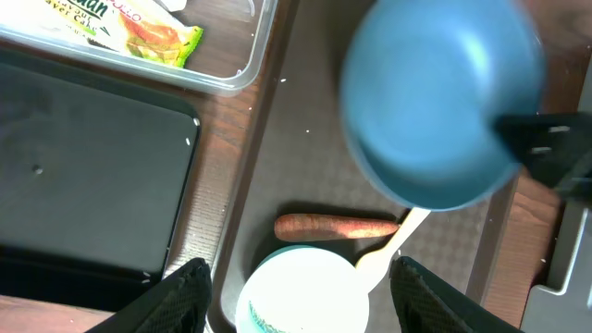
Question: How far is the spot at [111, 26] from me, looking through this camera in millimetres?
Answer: 246 mm.

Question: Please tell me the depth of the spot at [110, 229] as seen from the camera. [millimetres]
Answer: 281 mm.

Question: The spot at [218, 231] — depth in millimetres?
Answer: 300 mm.

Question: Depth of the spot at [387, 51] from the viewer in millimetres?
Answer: 287 mm.

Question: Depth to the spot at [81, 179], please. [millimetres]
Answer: 274 mm.

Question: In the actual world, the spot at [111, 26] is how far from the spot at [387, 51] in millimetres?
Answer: 243 mm.

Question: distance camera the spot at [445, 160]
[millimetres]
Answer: 300 mm.

